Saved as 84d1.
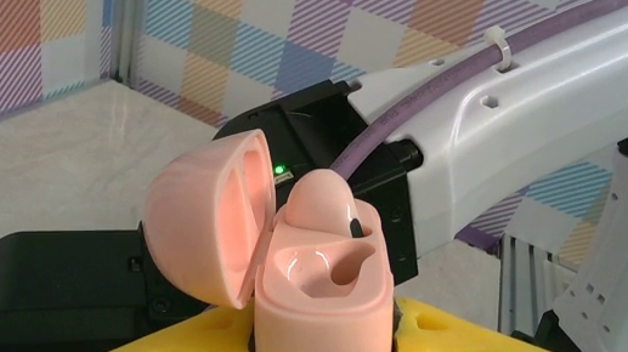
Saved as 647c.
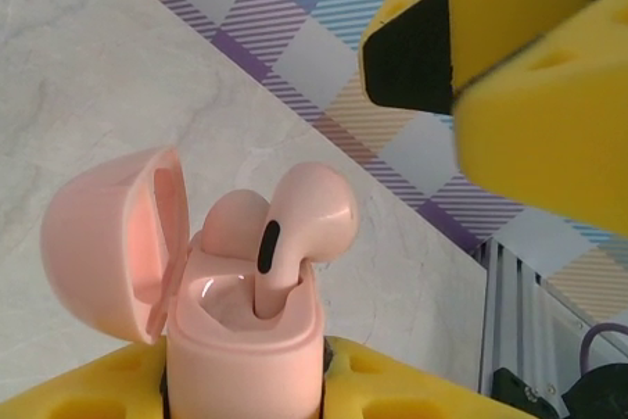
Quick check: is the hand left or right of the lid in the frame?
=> right
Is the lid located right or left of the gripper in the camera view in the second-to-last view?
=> left
